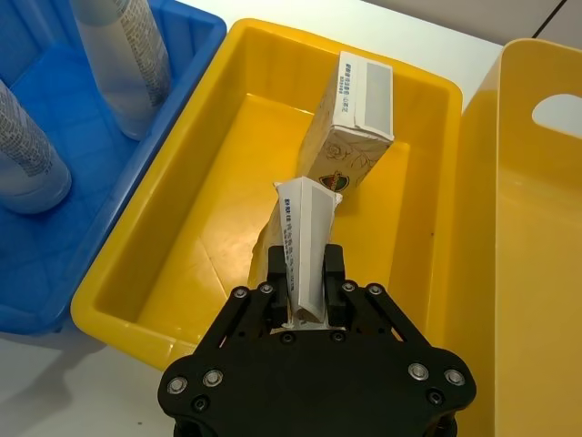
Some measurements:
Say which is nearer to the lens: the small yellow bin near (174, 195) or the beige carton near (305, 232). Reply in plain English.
It's the beige carton.

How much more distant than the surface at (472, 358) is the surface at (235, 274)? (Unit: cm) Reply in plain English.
About 7.9 centimetres.

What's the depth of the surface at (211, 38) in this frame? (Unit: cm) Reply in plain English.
It's roughly 25.0 centimetres from the lens.

